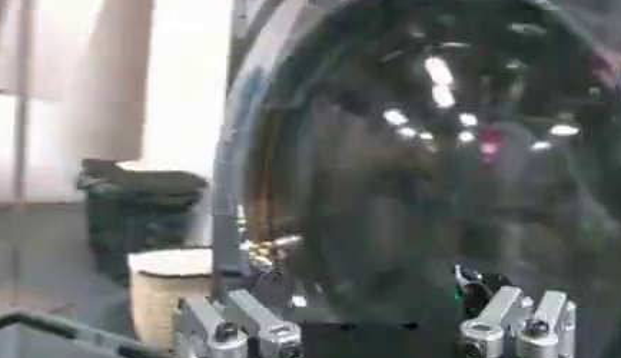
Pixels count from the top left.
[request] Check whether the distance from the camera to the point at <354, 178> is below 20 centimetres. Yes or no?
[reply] No.
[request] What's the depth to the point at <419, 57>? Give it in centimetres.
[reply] 48.2 centimetres.
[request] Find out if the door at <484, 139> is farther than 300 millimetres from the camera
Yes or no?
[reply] Yes.
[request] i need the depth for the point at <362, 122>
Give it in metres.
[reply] 0.543 metres.
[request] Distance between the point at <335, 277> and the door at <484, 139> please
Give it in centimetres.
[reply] 24.5 centimetres.
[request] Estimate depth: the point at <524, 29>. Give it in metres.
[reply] 0.395 metres.
